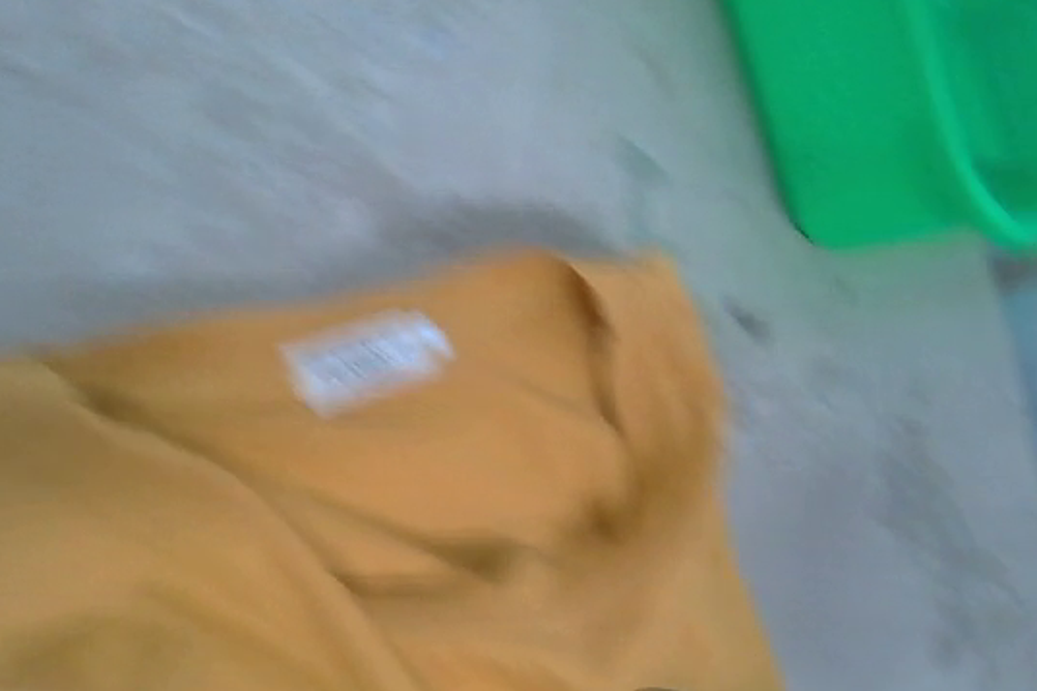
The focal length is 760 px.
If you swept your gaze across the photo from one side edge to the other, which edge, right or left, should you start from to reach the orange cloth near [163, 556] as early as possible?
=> Left.
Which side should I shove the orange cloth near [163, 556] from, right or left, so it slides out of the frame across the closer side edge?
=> Right.
